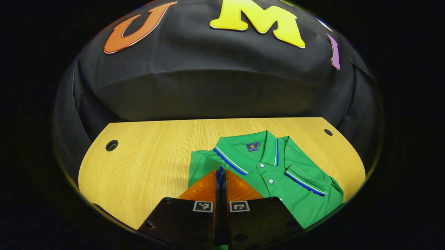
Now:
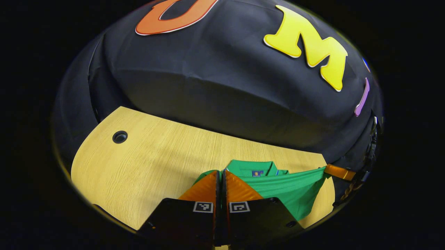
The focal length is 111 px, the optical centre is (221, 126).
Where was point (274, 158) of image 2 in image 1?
[269, 128]
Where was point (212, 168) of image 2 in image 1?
[200, 151]
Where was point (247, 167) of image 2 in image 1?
[239, 141]
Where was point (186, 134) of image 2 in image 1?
[170, 128]
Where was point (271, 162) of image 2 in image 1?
[266, 131]
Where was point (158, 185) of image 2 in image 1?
[148, 178]
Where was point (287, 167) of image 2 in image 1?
[288, 134]
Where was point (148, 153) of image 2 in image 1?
[137, 151]
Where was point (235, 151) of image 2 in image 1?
[222, 130]
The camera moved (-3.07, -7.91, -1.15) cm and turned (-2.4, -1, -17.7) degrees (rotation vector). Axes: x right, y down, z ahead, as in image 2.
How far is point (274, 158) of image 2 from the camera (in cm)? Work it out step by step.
In image 1: (269, 128)
Lens distortion: too large to triangulate
Depth ≈ 33.1 cm
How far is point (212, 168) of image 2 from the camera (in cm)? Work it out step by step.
In image 1: (200, 151)
Lens distortion: too large to triangulate
Depth ≈ 24.4 cm
